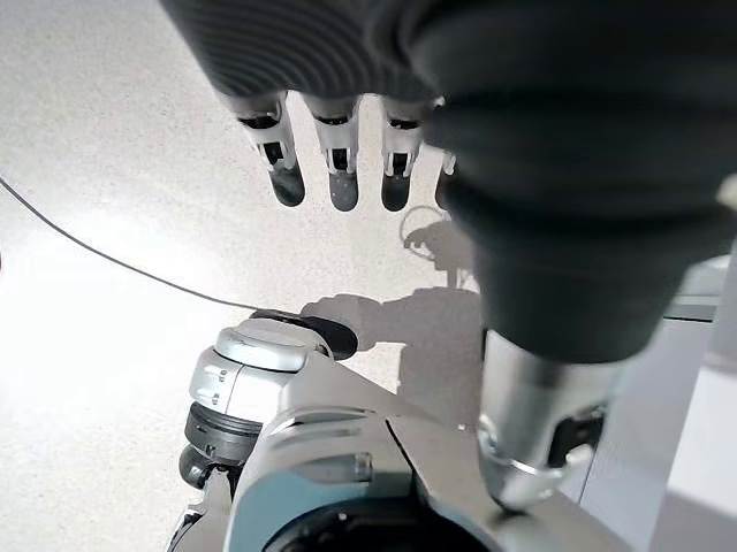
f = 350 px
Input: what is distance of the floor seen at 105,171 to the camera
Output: Approximately 0.467 metres.
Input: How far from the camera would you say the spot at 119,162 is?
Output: Somewhere near 0.470 metres.
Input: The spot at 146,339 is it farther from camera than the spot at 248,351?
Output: yes
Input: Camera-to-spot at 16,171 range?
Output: The spot at 16,171 sits about 0.444 metres away.
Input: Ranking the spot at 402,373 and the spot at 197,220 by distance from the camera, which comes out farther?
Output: The more distant is the spot at 402,373.
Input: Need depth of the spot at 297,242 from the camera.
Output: 0.536 metres, roughly.
